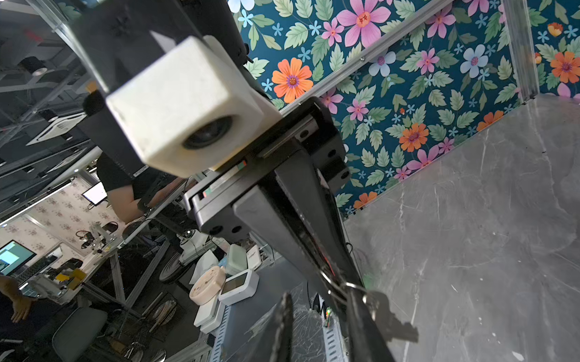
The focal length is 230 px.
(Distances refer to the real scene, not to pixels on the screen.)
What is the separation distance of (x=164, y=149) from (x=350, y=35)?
703 millimetres

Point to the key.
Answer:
(392,321)

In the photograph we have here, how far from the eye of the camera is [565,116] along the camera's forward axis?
20.34 inches

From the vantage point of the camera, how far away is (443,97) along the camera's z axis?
697mm

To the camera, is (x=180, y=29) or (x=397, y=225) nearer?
(x=180, y=29)

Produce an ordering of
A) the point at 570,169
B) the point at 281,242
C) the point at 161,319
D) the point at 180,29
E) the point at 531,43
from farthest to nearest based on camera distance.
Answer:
the point at 161,319 > the point at 531,43 > the point at 570,169 > the point at 281,242 > the point at 180,29

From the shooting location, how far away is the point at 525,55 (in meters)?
0.61

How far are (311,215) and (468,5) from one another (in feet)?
2.73

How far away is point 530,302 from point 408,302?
201 mm

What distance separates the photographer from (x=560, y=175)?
438mm

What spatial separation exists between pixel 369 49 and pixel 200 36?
683mm

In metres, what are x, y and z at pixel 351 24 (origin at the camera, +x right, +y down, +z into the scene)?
(0.171, -0.405, 0.614)

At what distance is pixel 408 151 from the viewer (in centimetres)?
77.1

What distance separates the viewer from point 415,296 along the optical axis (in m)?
0.47

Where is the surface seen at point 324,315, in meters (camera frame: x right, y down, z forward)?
(0.088, 0.309, 0.581)

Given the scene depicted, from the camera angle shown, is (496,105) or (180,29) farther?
(496,105)

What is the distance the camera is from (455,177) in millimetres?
613

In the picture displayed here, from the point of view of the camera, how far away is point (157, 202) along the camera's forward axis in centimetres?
95.5
